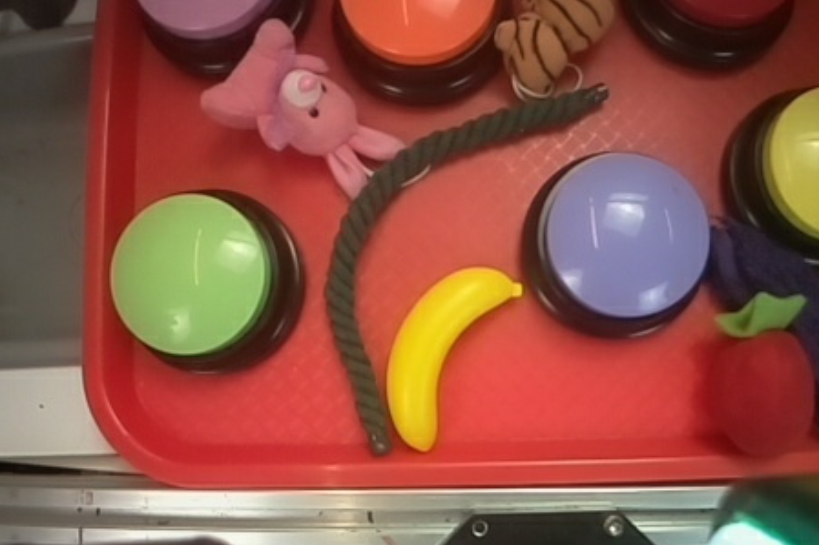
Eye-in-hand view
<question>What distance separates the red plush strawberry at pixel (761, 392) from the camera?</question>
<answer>255 millimetres, roughly.</answer>
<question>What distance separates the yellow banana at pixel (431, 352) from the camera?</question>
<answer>268 millimetres, roughly.</answer>
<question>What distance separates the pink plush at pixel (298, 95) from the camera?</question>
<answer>259 millimetres, roughly.</answer>
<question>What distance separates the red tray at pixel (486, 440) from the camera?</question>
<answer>289 millimetres, roughly.</answer>
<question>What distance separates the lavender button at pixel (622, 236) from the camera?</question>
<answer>259 millimetres, roughly.</answer>
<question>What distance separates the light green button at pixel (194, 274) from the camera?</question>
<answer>252 millimetres, roughly.</answer>
